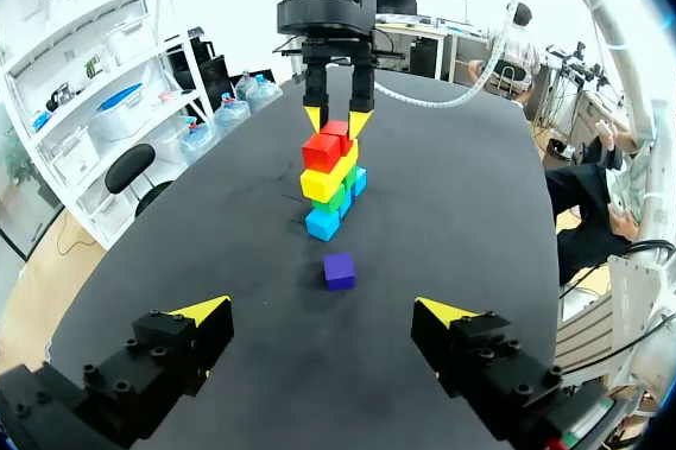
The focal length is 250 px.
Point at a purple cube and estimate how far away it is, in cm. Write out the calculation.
Location: (338, 264)
Edges: (337, 255), (341, 289)
Size in the image = √((341 − 337)² + (289 − 255)²) = 34 px
Physical size ≈ 3.8 cm
Depth = focal length × physical size ÷ size in the image = 250 × 3.8 ÷ 34 = 27.9 cm
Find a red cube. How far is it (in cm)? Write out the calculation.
Location: (322, 153)
Edges: (301, 149), (340, 156)
Size in the image = √((340 − 301)² + (156 − 149)²) = 40 px
Physical size ≈ 4.2 cm
Depth = focal length × physical size ÷ size in the image = 250 × 4.2 ÷ 40 = 26.2 cm
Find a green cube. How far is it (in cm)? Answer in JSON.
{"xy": [329, 207], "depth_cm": 28.9}
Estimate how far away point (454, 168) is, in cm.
38.4
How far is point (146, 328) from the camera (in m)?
0.061
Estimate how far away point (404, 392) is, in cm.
18.4
